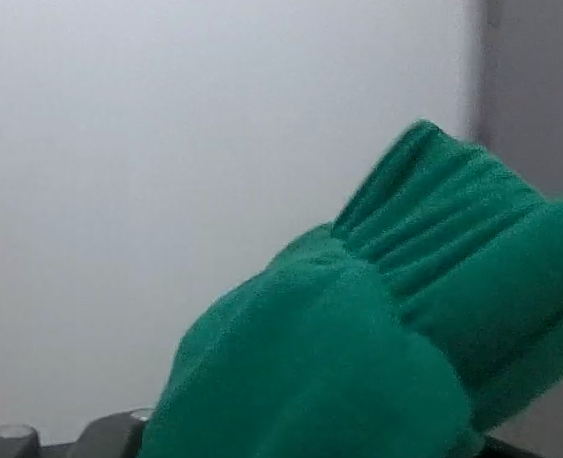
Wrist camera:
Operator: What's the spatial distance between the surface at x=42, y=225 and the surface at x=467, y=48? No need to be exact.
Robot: 4 ft
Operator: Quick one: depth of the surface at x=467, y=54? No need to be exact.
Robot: 5 ft
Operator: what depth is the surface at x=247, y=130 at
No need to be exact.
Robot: 5 ft
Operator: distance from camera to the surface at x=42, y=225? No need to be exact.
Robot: 5 ft
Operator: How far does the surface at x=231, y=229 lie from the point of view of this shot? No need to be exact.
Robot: 5 ft
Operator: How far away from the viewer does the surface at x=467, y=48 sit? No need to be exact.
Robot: 5 ft
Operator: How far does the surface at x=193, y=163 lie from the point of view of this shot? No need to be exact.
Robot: 5 ft
